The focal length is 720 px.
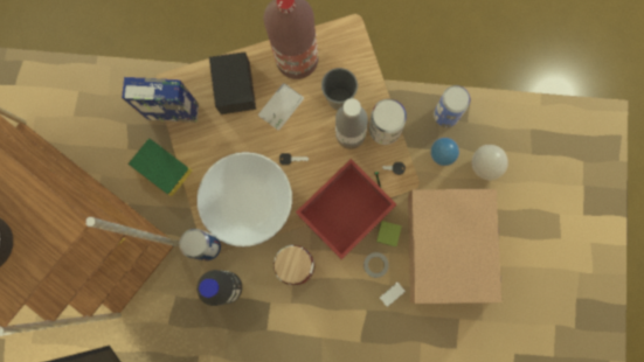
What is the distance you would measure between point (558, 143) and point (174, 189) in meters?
0.775

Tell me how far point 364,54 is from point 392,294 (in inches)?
19.36

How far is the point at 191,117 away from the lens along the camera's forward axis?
4.669 feet

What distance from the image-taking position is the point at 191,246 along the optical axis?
51.13 inches

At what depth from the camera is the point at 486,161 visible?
1.374 meters

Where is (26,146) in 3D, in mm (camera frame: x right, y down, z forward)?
(-520, -62, 1298)

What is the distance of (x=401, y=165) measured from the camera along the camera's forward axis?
1.441m

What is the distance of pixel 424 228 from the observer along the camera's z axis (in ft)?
4.371

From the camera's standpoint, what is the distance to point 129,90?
1303 mm

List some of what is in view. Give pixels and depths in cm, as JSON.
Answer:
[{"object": "bowl", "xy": [244, 199], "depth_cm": 143.9}, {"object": "can", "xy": [387, 122], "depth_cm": 133.3}, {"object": "jar", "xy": [293, 265], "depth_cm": 131.3}, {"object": "bottle", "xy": [219, 287], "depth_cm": 125.4}]

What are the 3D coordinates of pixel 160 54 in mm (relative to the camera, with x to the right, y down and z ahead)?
(-545, -430, 2453)

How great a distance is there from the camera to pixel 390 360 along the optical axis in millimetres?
1394

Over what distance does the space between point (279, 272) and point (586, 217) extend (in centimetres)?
62.0

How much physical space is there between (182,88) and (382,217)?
44.4 centimetres

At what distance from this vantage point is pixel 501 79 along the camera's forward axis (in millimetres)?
2406
